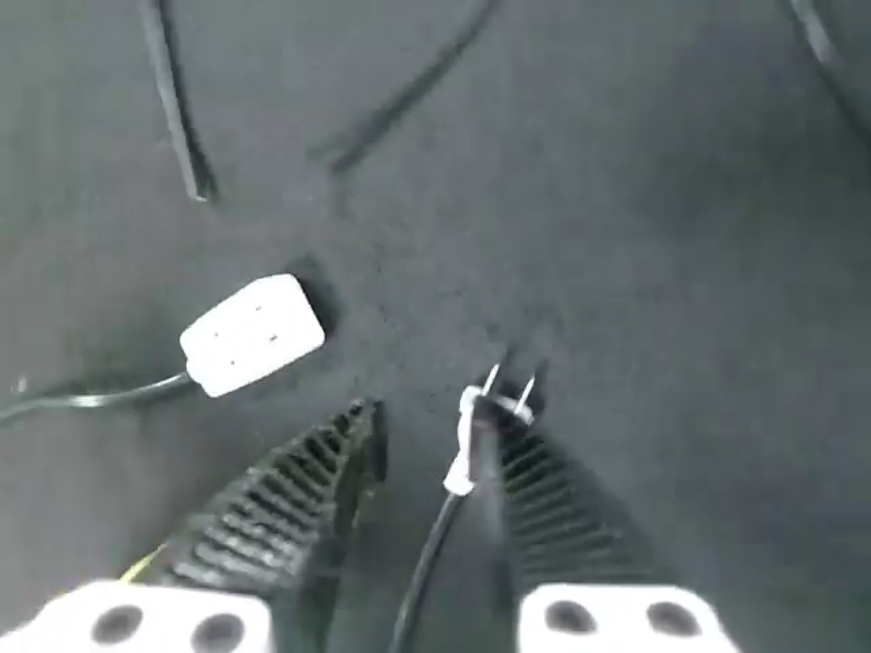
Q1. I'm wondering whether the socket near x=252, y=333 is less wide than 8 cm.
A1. Yep.

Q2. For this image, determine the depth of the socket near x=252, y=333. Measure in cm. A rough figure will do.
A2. Around 23 cm.

